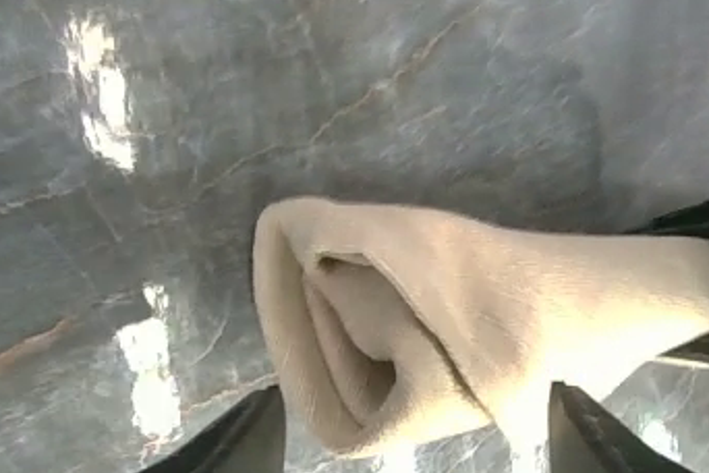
Operator: Robot, how far forward along the approach axis is the cloth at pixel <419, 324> from your fingertips?
Robot: 0.02 metres
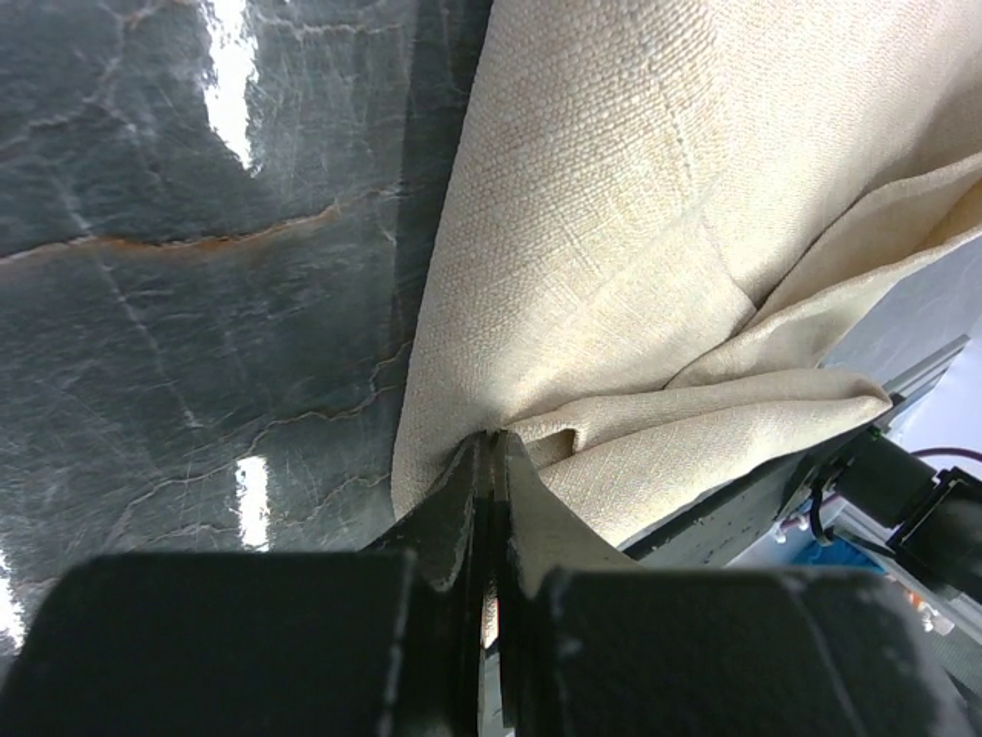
Operator: Robot, how far forward along the approach axis is the cloth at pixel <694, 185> from your fingertips?
Robot: 0.03 metres
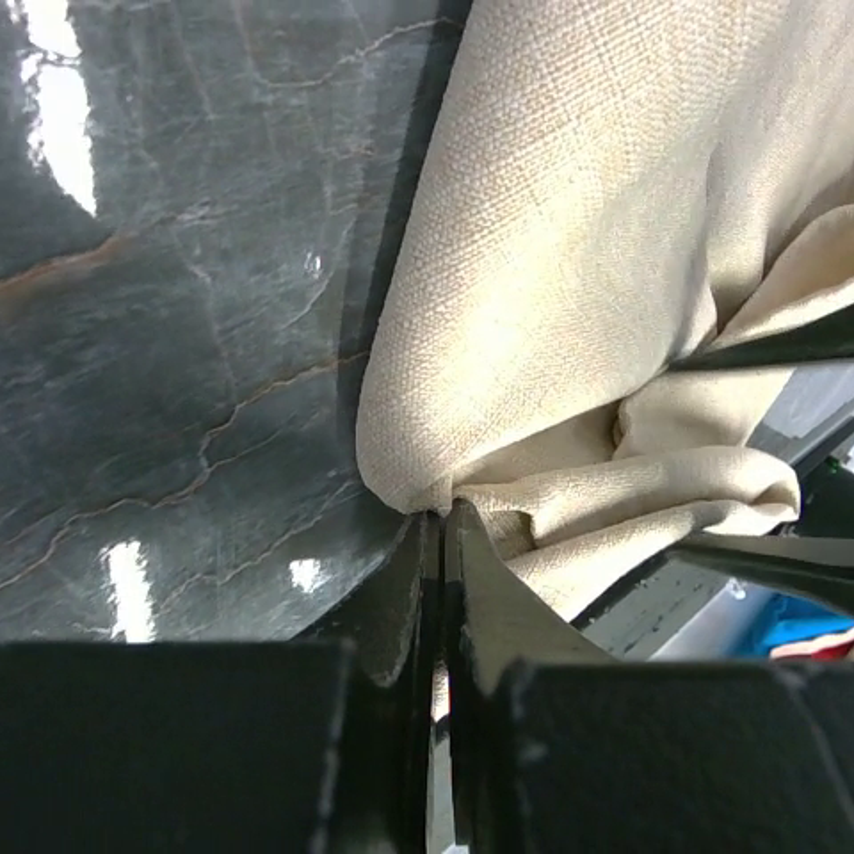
Operator: Robot, how far forward along the approach axis is the cloth at pixel <660, 178> from your fingertips?
Robot: 0.05 metres
